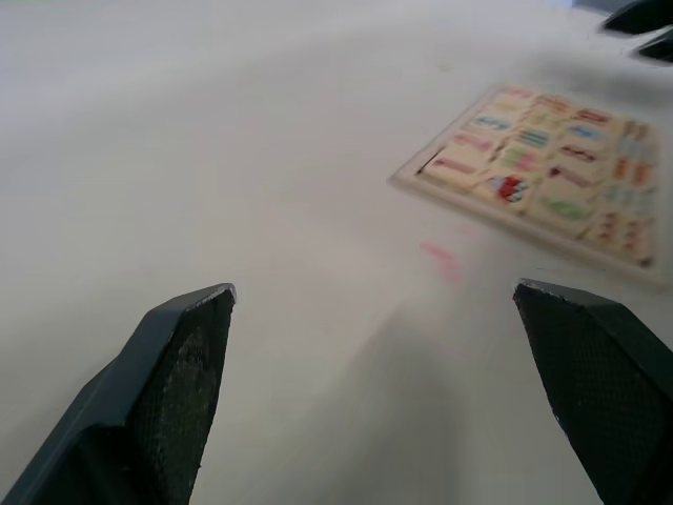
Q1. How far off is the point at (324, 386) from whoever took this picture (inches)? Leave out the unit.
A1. 4.8

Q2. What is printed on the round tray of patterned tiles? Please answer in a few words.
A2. The tray is rectangular, with colourful markings.

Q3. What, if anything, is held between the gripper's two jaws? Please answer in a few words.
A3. Nothing; the jaws are empty.

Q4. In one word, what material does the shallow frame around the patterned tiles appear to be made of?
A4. Wood

